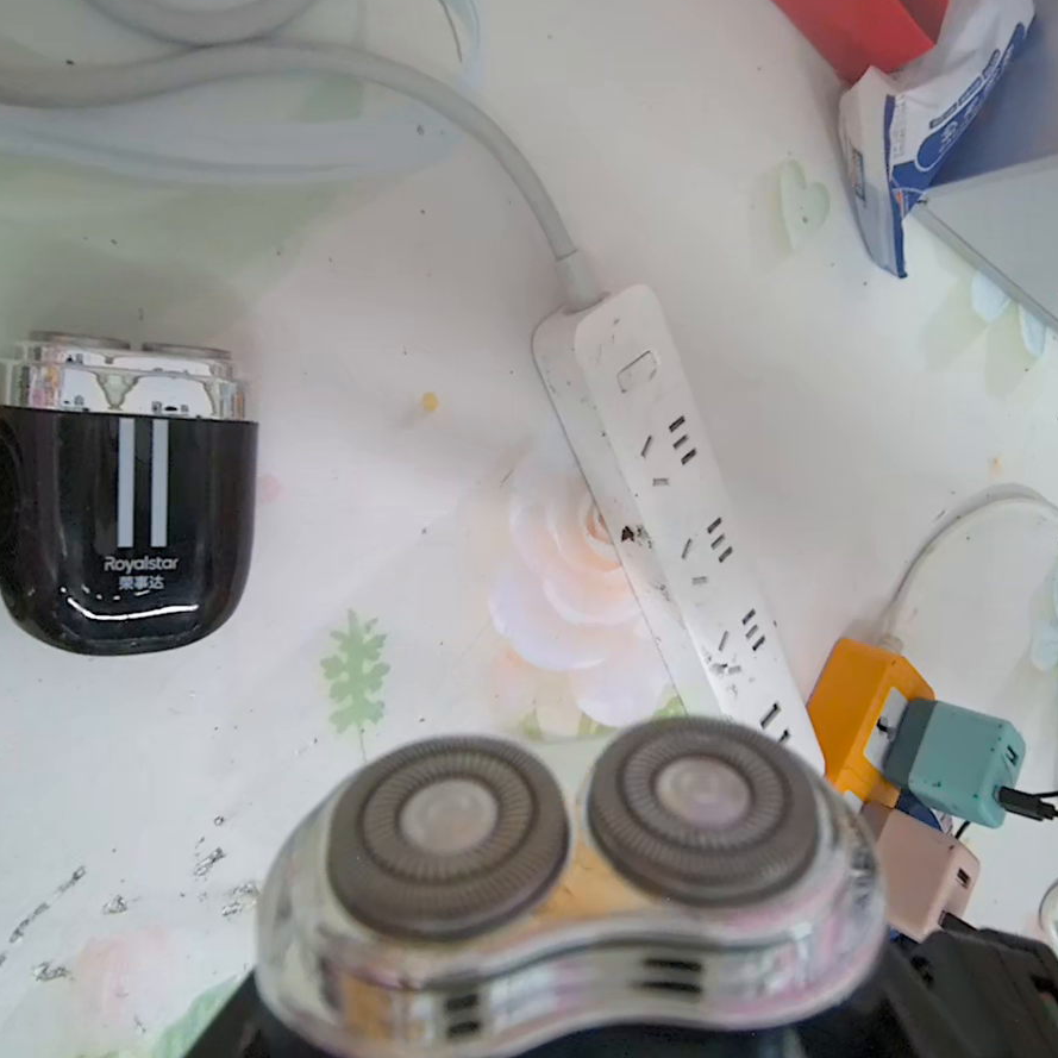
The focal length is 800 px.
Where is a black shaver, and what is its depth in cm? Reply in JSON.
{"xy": [124, 432], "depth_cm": 18.1}
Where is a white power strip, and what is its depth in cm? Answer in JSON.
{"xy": [617, 382], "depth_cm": 27.0}
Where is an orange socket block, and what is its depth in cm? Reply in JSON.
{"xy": [870, 680], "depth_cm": 37.3}
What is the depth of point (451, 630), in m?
0.272
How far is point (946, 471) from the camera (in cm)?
43.7
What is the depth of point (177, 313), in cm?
21.5
